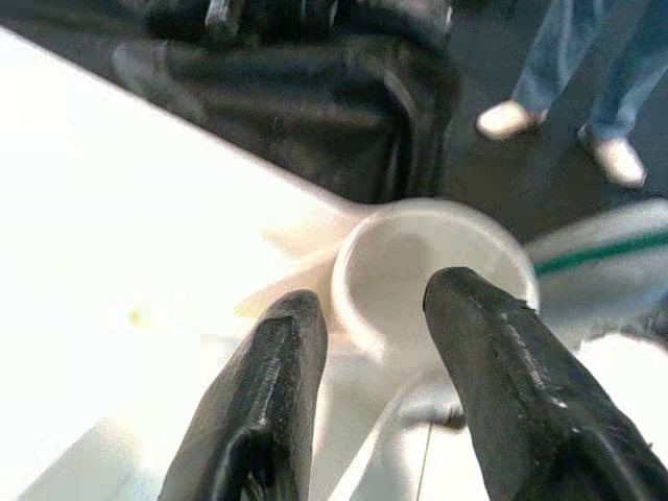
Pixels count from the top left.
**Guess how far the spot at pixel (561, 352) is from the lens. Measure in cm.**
About 6.5 centimetres.

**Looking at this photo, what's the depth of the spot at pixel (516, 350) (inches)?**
About 2.6 inches.

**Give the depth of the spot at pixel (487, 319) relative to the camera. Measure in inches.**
About 2.9 inches.

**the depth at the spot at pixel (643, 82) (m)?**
About 1.017 metres.

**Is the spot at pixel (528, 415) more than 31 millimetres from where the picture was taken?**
Yes.

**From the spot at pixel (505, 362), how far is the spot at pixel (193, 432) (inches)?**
About 1.9 inches.

